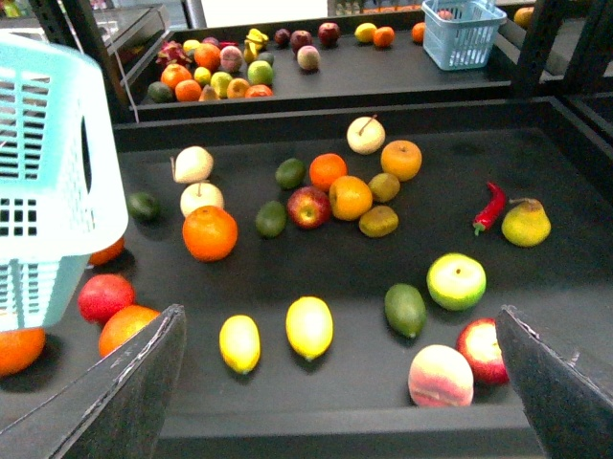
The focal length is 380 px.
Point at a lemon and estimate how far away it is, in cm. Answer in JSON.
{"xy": [309, 327], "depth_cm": 53.4}
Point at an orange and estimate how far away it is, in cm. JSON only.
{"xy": [209, 229], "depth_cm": 65.2}
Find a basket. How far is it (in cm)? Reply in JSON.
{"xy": [62, 201], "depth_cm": 50.2}
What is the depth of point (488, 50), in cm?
129.1
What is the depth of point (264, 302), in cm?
62.6
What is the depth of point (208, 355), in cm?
56.2
